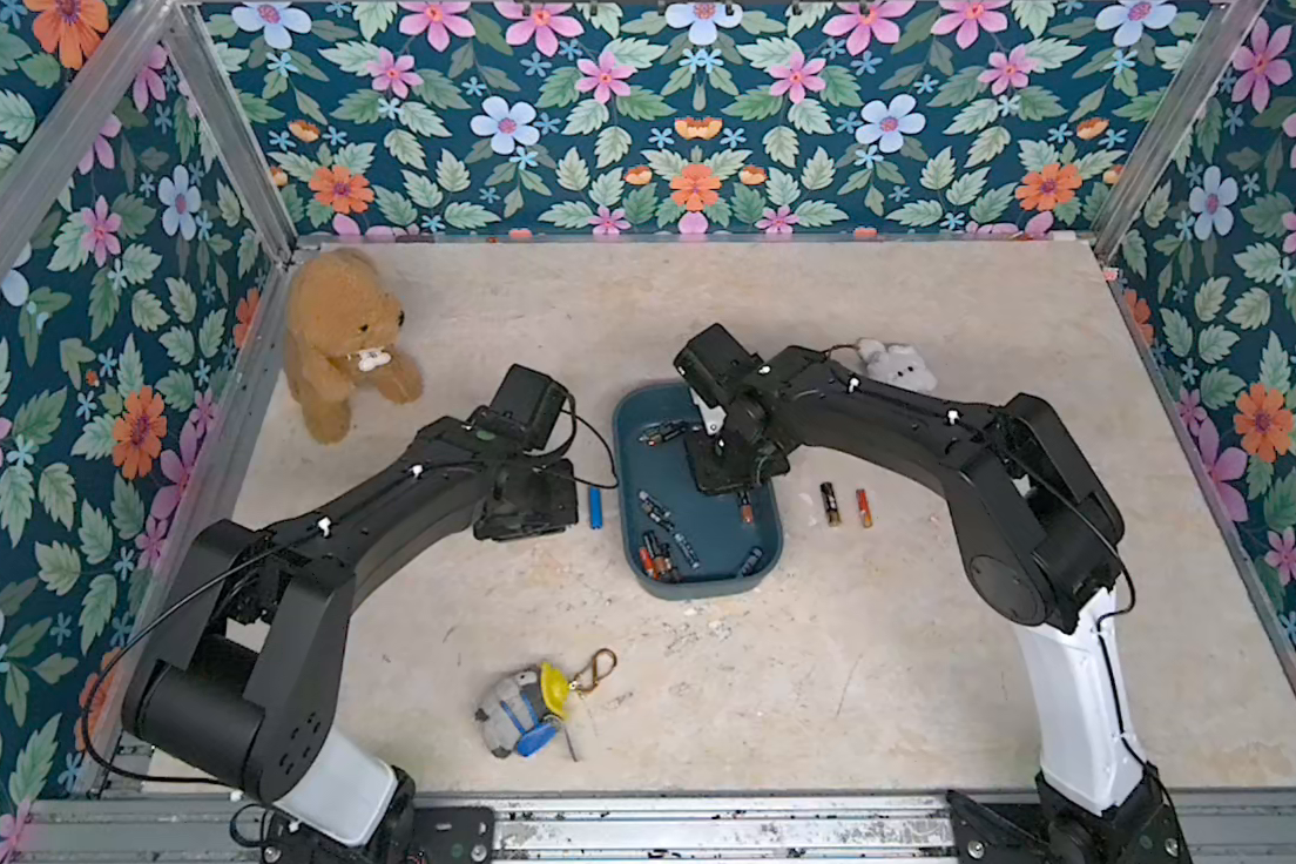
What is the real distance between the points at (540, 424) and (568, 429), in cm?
4.4
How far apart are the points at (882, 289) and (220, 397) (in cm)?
89.1
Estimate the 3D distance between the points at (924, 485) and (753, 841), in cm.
38.7
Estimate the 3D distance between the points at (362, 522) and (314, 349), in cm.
43.3
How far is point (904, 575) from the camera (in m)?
0.923
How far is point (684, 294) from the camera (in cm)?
117.1
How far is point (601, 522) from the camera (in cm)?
95.5
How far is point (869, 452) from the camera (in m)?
0.653
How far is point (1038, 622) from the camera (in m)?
0.550
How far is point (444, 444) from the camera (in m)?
0.654
